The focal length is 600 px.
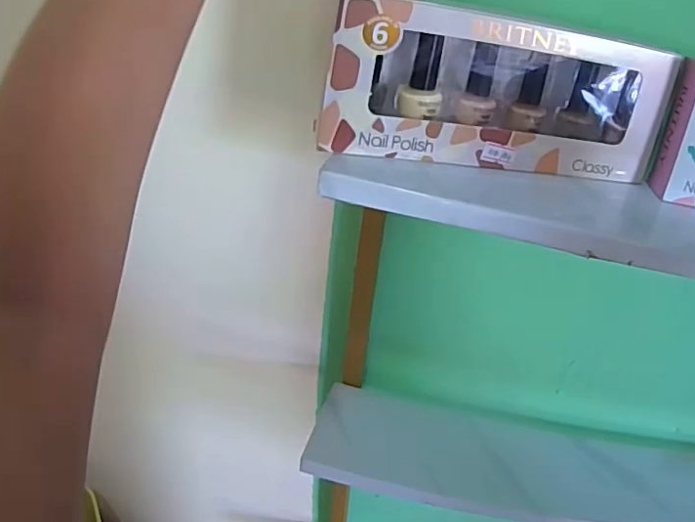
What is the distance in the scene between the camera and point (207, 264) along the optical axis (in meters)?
0.521

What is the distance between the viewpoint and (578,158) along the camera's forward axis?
0.346 metres

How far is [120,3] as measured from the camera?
0.530 ft

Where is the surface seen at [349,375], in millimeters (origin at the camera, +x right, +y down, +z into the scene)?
(0, 98, 514)

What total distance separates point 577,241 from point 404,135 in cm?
11.2

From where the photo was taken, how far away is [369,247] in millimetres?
457

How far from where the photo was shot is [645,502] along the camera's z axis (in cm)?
39.9

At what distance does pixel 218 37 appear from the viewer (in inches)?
16.86

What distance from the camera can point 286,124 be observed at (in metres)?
0.450

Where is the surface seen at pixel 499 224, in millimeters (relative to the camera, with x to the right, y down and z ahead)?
(80, -19, 308)

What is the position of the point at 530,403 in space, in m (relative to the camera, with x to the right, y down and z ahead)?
(0.153, 0.126, 0.494)

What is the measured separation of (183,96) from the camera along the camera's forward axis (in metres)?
0.455

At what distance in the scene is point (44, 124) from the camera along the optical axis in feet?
0.534
